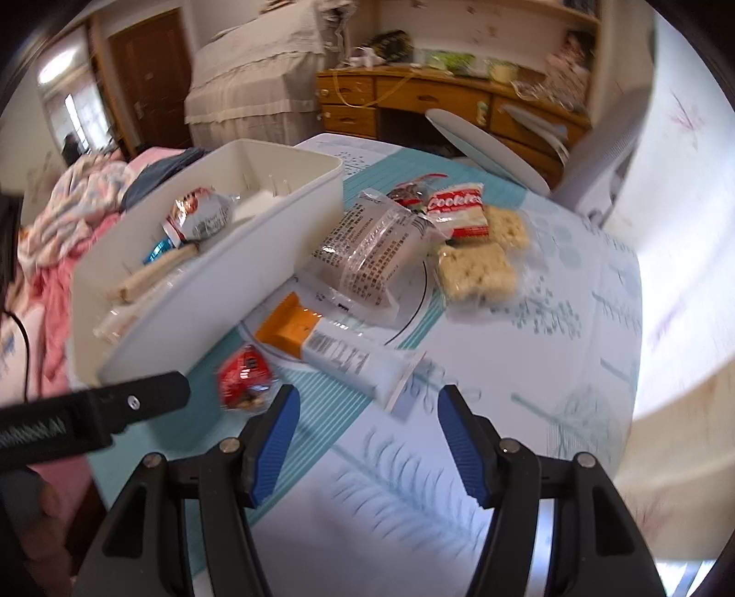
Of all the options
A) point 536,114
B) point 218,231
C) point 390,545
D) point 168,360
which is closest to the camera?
point 390,545

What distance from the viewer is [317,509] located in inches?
6.54

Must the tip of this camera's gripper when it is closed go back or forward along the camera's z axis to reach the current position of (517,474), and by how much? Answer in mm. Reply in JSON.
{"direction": "back", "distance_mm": 68}

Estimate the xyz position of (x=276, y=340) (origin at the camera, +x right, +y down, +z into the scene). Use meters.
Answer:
(-0.080, 0.021, 0.235)

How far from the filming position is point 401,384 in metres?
0.203

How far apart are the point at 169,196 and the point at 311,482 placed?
0.403 metres

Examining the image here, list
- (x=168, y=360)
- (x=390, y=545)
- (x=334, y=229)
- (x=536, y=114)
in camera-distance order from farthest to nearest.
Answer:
1. (x=536, y=114)
2. (x=334, y=229)
3. (x=168, y=360)
4. (x=390, y=545)

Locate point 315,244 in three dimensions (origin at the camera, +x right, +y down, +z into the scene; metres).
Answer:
(-0.054, -0.074, 0.277)

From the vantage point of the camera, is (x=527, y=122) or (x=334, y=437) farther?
(x=527, y=122)

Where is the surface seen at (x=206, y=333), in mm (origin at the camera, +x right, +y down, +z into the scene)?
(-144, 15, 219)

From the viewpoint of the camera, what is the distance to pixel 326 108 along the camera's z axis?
111.4 cm

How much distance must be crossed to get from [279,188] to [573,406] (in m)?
0.440

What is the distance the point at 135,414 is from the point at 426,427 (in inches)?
7.39

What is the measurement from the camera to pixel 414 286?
27.0 cm

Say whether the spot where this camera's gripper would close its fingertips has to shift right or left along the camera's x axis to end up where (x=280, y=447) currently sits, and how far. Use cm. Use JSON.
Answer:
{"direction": "left", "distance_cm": 3.3}

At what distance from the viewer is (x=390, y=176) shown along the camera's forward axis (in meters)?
0.391

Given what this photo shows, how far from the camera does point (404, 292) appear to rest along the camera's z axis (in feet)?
0.874

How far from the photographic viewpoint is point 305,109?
45.96 inches

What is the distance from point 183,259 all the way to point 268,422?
0.272 meters

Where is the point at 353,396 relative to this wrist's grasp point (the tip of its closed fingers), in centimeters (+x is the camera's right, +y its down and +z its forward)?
(-1.3, 2.6, 8.6)

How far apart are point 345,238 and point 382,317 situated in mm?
77

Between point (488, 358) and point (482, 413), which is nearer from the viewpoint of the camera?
point (482, 413)

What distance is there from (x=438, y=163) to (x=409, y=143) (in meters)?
1.157

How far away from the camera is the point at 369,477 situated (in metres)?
0.179

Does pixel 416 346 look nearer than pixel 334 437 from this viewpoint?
No

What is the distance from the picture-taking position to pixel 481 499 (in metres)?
0.063

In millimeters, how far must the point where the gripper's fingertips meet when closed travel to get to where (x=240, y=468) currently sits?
72
